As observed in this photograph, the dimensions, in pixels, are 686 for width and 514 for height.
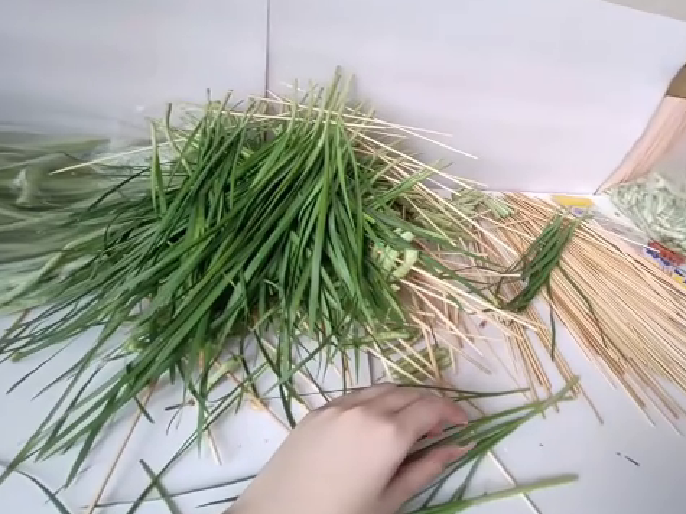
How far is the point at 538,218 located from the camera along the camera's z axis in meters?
0.594

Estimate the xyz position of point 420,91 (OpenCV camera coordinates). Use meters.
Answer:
(0.094, -0.275, 0.541)

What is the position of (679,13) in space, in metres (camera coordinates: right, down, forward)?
(0.398, -0.391, 0.423)

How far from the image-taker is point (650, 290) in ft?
1.614

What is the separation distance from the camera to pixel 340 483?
0.259 m

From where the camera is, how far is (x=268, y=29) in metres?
0.473

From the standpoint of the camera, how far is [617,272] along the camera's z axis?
0.513 meters

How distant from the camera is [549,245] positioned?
21.50 inches

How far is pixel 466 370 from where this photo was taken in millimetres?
408

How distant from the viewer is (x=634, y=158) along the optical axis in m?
0.632

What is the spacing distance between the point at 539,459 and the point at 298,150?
1.306ft

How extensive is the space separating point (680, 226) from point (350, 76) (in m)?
0.511

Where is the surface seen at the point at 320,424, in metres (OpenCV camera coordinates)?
(-0.006, 0.120, 0.288)

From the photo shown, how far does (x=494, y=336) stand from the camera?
0.442 metres
